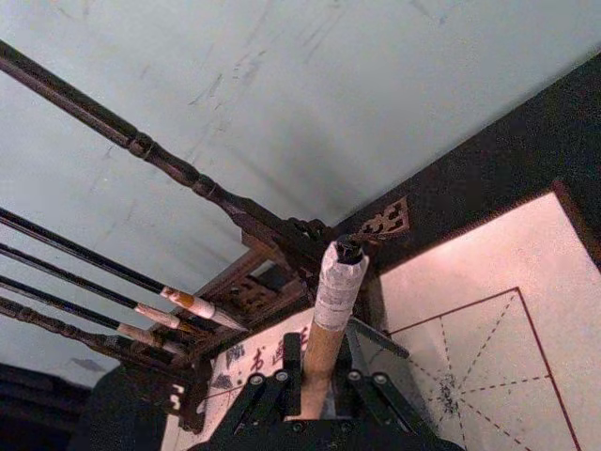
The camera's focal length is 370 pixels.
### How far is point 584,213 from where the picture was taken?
205 millimeters

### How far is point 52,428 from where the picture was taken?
852 millimeters

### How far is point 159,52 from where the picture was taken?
277 millimeters

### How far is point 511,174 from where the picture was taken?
256 millimeters

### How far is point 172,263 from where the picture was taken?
485 millimeters

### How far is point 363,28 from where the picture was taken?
255 millimeters

